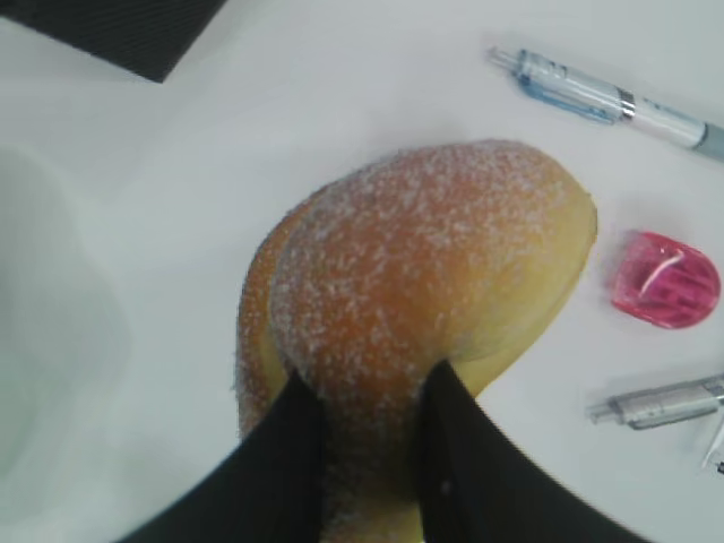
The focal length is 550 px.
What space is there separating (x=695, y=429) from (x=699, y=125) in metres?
0.141

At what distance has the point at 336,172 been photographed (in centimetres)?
23.5

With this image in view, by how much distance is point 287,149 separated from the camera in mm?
233

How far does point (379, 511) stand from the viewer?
0.102 meters

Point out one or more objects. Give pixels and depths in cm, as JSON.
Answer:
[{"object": "sugared bread", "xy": [429, 259], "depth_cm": 10.1}]

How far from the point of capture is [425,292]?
0.100 metres

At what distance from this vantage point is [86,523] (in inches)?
10.01

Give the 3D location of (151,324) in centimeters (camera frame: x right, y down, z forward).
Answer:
(-9.1, 3.1, 24.1)

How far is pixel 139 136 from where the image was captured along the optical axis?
0.228 meters

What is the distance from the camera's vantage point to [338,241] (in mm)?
106

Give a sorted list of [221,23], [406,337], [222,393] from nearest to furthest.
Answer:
[406,337] → [221,23] → [222,393]

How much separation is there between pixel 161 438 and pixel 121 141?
0.426 ft

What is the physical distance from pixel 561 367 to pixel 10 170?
0.820 ft

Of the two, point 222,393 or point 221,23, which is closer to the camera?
point 221,23

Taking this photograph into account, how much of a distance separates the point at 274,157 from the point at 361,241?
13.9 centimetres

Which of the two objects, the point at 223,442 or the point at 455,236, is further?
the point at 223,442

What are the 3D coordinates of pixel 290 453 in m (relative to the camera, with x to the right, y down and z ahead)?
(-0.011, 0.029, 0.082)

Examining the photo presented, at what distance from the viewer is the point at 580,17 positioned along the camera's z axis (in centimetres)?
23.1
